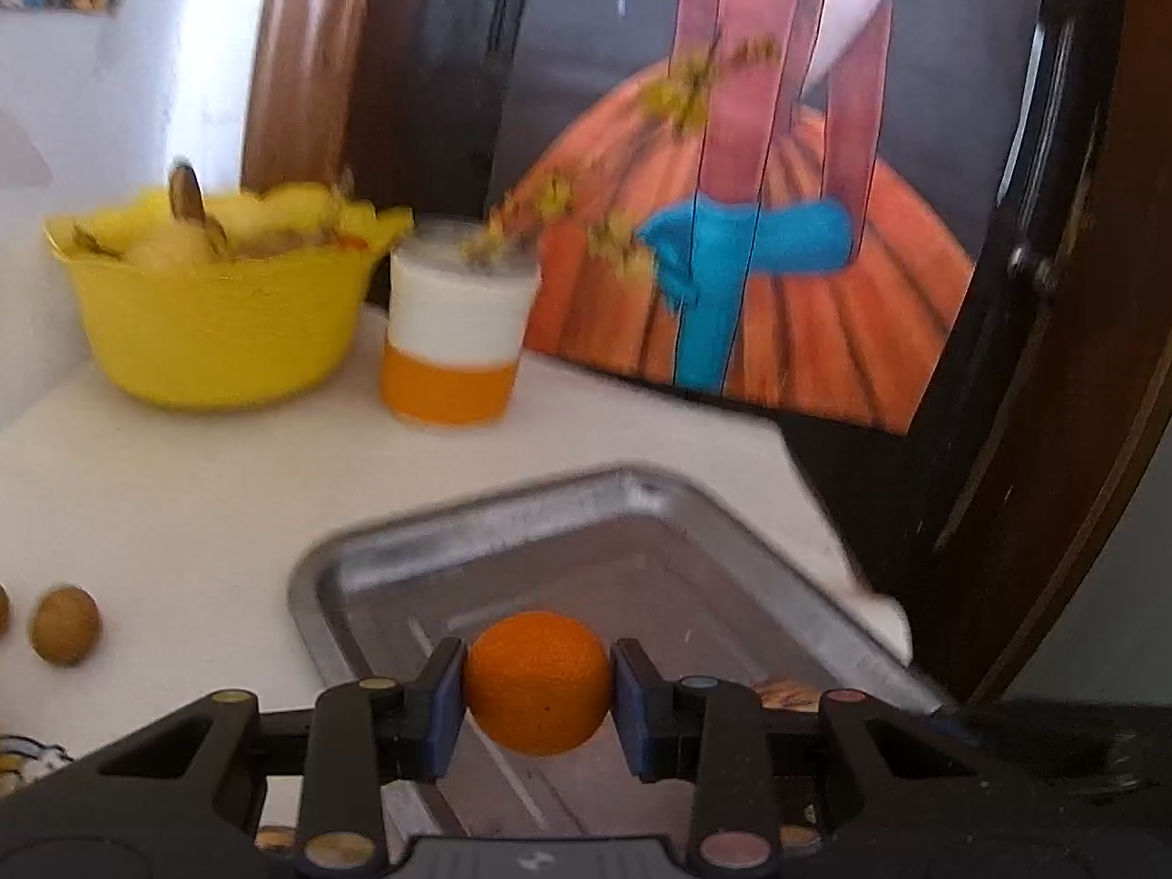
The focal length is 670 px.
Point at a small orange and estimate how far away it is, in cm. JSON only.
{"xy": [537, 696], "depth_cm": 12.1}
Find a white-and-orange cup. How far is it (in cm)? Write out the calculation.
Position in the image: (456, 349)
Opposite edges: (389, 316), (525, 330)
Size in the image = √((525 - 389)² + (330 - 316)²) = 137 px
True size ≈ 7.3 cm
Depth = focal length × true size / size in the image = 670 × 7.3 / 137 = 35.7 cm
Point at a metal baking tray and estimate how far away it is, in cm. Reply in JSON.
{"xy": [351, 562], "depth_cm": 25.5}
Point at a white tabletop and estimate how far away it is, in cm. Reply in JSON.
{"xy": [170, 498], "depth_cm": 27.4}
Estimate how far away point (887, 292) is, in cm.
69.1
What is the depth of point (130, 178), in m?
0.36
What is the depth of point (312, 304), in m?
0.31
